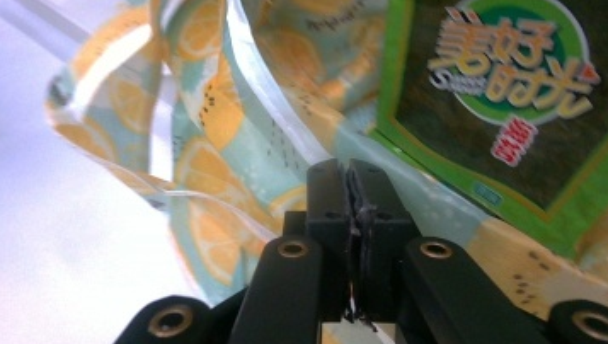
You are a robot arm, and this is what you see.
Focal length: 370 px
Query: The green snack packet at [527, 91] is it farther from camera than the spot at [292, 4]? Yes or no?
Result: no
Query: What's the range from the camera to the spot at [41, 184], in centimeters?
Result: roughly 22.8 centimeters
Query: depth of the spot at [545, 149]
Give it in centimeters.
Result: roughly 13.1 centimeters
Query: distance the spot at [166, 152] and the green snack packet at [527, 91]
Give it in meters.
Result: roughly 0.184 meters
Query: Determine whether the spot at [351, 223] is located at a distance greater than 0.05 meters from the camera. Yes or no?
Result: yes
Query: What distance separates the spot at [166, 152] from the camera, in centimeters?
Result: roughly 21.9 centimeters
